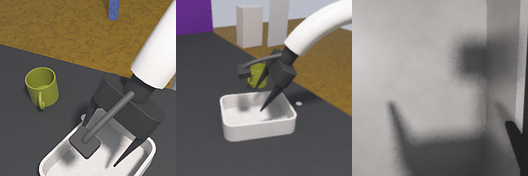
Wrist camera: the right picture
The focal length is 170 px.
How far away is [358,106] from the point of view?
180 millimetres

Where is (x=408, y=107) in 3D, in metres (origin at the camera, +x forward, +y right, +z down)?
(0.190, -0.034, 0.021)

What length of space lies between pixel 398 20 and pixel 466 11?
0.071 metres

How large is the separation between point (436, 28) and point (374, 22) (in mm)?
61

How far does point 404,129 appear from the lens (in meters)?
0.194

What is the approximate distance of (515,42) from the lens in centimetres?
14.4

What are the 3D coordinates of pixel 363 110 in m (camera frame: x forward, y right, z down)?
(0.181, -0.081, 0.024)

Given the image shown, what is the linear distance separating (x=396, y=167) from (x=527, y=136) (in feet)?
0.568

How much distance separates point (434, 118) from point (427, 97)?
25 mm

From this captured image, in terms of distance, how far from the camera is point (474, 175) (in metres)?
0.223

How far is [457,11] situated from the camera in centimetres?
18.2

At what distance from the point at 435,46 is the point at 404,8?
0.048 meters

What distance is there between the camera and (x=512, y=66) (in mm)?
151

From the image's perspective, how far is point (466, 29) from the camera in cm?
18.7

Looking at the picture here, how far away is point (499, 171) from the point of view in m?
0.188

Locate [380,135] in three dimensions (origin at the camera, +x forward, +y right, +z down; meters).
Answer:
(0.190, -0.065, 0.052)

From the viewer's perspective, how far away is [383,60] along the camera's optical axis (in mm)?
177
